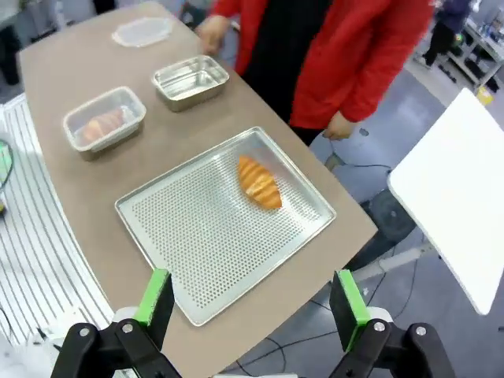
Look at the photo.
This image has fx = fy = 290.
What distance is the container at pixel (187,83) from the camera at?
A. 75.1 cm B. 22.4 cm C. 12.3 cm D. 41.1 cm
A. 75.1 cm
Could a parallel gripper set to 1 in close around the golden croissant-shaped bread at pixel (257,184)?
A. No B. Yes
A. No
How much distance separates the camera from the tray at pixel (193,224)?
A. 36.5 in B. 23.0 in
B. 23.0 in
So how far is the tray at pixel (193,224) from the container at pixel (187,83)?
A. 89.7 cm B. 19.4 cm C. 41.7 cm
C. 41.7 cm
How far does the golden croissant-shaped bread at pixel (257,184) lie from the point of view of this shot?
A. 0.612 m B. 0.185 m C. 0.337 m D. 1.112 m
A. 0.612 m
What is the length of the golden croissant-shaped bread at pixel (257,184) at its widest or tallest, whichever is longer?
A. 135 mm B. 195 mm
A. 135 mm
